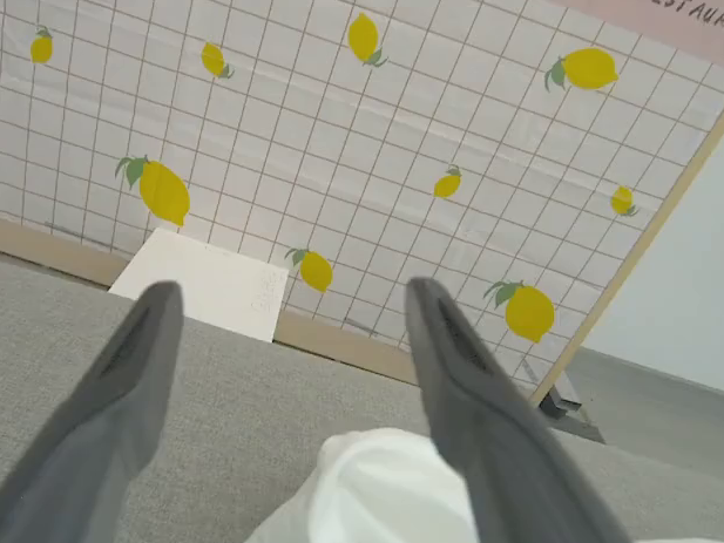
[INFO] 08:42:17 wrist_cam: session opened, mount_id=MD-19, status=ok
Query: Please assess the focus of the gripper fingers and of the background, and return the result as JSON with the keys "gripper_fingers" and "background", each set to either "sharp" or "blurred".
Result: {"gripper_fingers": "blurred", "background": "sharp"}
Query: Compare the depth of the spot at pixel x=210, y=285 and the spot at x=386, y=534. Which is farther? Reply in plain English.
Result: The spot at pixel x=210, y=285, by depth.
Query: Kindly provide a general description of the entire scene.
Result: Two grey gripper fingers extend over a grey surface, with a white, soft-looking item between and below them. Behind the surface stands a white panel with a brown grid and yellow lemons, and a plain white rectangular piece lies at its base. A pale wall is visible to the right, and part of a pink area with dark lettering appears at the upper right.
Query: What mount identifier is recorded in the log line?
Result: MD-19
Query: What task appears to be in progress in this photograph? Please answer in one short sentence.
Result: The gripper appears to be positioned to handle a soft-looking white item, although the exact task is not clear.
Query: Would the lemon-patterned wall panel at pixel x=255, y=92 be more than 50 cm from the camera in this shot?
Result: Yes
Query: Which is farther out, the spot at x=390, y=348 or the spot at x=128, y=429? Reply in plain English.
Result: That would be the spot at x=390, y=348.
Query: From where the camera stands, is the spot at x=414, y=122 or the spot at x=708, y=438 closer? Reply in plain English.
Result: The spot at x=414, y=122, by the look of it.
